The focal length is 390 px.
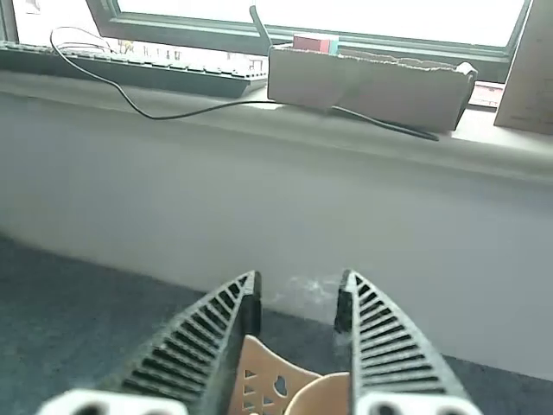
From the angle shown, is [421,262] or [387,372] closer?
[387,372]

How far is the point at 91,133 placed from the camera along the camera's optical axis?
49.9 cm

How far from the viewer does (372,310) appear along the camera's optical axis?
0.11m

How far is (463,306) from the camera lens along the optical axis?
43.9cm

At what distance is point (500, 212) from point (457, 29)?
1.318 ft

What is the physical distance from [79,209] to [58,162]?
72 mm

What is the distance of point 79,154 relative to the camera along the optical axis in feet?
1.70

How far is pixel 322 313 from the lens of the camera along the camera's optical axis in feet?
1.65

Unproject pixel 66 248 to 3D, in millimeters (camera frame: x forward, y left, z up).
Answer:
(604, 340, -63)

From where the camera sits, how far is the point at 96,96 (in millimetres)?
443

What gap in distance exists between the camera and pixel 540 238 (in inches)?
14.84

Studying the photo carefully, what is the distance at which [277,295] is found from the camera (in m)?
0.51

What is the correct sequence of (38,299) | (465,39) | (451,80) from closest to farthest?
(451,80), (38,299), (465,39)

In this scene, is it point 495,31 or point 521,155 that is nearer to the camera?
point 521,155

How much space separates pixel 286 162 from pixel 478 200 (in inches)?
7.75

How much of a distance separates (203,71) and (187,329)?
35.4 centimetres

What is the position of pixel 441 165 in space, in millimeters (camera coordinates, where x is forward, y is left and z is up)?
(365, -145, 39)

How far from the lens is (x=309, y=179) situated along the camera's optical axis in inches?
16.86

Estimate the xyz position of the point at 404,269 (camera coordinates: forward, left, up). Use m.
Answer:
(0.442, -0.134, -0.070)

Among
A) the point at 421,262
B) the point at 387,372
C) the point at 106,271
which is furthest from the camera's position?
the point at 106,271

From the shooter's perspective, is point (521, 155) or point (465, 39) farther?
point (465, 39)

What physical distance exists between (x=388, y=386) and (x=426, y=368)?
11 mm

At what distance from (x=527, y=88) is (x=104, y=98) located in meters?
0.44
